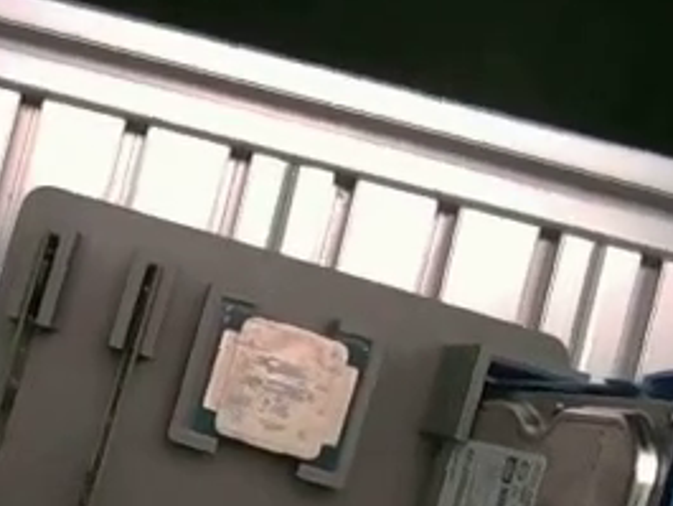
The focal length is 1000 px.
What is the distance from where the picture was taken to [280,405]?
346 mm

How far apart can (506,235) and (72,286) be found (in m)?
0.162

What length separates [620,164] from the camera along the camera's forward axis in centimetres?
40.5

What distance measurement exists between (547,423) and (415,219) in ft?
0.385

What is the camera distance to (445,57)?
1280 millimetres

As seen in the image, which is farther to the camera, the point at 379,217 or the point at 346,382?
the point at 379,217

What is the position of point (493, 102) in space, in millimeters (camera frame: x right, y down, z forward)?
(183, -177, 1285)

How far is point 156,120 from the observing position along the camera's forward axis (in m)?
0.371

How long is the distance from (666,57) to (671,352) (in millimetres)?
1021

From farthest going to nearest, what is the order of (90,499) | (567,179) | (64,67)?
(567,179)
(64,67)
(90,499)

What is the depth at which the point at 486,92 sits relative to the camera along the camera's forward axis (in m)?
1.284

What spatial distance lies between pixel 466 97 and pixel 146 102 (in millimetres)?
943

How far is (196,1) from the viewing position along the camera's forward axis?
1.229m

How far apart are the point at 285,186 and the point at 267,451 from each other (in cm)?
9.8

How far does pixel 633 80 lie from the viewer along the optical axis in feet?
4.361

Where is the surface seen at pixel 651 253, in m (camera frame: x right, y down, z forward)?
(0.116, 0.001, 0.404)

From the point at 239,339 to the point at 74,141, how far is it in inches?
3.79

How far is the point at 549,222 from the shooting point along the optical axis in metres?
0.396

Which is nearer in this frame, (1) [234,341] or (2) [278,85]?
(1) [234,341]

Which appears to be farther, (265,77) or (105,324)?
(265,77)

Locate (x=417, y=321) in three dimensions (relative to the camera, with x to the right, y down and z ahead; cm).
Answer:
(2.8, 2.5, 37.4)

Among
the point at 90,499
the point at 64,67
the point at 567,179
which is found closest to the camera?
the point at 90,499

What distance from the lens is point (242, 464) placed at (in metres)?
0.353
